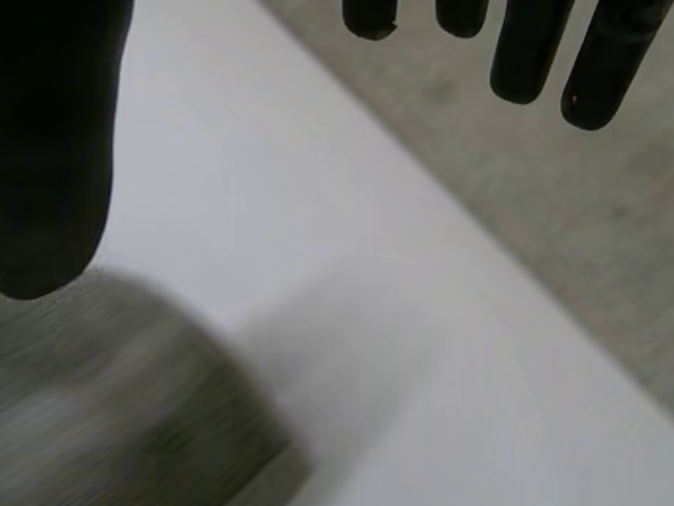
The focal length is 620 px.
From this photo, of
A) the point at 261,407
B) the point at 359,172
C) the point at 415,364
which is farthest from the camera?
the point at 359,172

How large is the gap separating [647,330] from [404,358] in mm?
286

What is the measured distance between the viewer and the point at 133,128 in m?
0.41

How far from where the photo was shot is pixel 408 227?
21.16 inches

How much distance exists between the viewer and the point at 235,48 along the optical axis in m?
0.58

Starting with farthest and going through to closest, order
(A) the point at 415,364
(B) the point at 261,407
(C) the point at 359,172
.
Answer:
(C) the point at 359,172
(A) the point at 415,364
(B) the point at 261,407

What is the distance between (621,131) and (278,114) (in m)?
0.30

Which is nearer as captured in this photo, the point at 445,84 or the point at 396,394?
the point at 396,394

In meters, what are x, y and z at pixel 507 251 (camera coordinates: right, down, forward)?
(0.172, -0.002, 0.623)

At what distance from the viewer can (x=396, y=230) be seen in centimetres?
52.4

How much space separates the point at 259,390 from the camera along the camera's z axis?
338mm

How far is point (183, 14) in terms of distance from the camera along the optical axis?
0.56 meters

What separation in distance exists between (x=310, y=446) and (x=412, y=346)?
128mm

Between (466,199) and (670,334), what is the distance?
0.748ft

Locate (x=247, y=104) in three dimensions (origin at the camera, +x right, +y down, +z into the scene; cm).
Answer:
(-7.5, -12.5, 52.0)

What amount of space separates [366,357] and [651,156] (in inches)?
12.52

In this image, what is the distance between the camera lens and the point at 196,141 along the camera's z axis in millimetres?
446

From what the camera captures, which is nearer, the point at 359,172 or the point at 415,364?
the point at 415,364

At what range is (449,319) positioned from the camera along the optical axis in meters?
0.49

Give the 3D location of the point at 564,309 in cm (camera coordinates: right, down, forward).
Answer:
(22.5, 5.6, 61.2)

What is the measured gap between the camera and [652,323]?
1.882 feet

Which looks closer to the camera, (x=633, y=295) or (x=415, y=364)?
(x=415, y=364)

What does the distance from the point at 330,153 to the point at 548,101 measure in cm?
20.7
